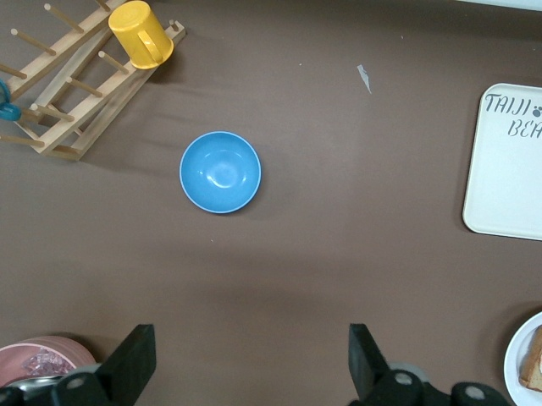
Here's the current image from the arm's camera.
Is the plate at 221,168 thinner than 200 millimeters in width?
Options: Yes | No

Yes

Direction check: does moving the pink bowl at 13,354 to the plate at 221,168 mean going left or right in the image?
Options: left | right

right

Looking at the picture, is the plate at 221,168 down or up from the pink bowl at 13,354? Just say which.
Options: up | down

up

